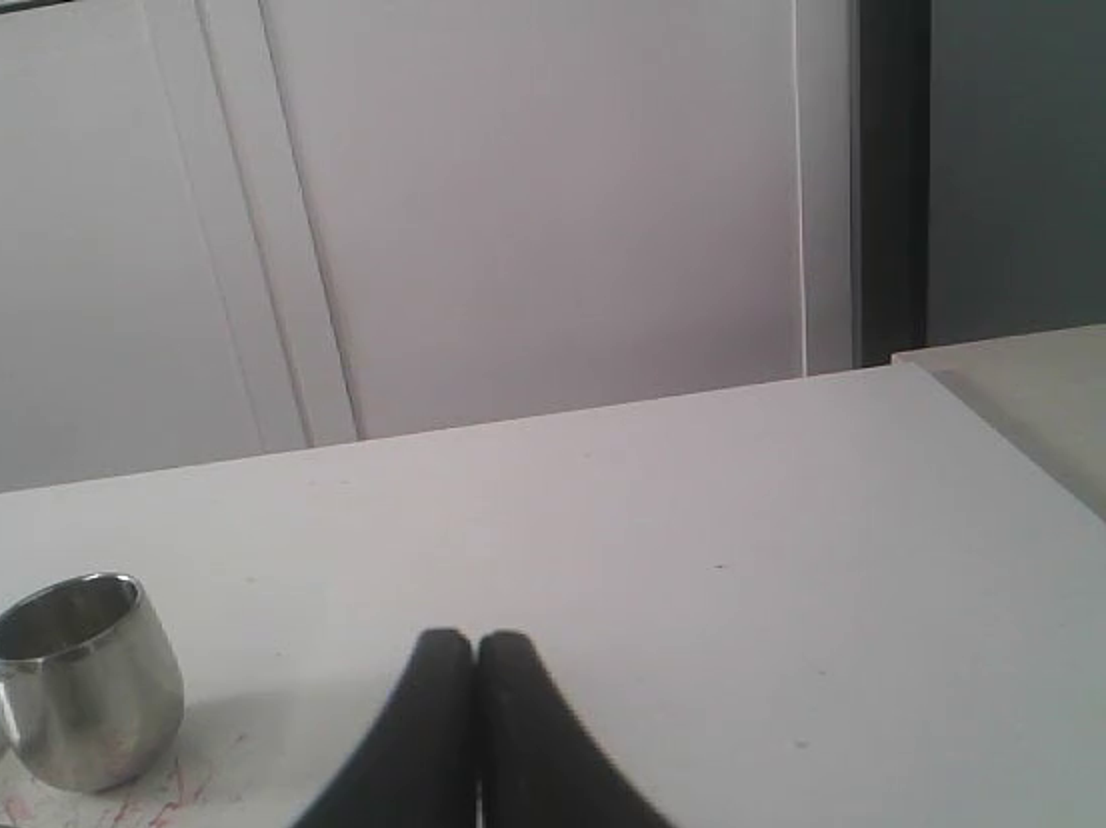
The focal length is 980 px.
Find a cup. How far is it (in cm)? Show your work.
Position in the image: (81, 665)
Edge pixels: (49, 586), (123, 783)
Apparent span = √((123 − 49)² + (783 − 586)²) = 210 px
Real span ≈ 9.6 cm
Depth = focal length × real span ÷ apparent span = 980 × 9.6 ÷ 210 = 44.8 cm
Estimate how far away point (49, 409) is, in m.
1.197
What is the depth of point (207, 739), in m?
0.473
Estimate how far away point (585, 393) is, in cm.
120.7
